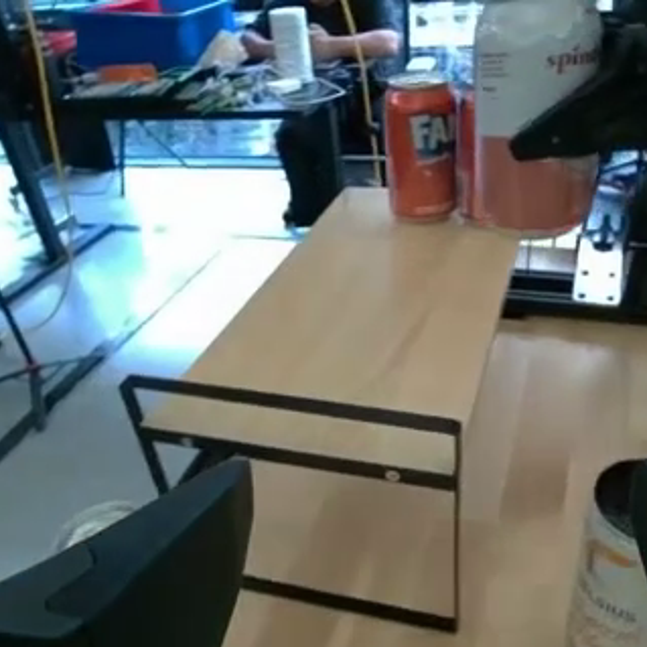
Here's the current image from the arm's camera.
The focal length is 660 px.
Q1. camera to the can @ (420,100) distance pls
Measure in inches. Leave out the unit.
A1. 21.7

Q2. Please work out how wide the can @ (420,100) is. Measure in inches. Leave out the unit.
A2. 2.3

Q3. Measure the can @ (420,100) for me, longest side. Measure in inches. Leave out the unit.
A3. 4.9

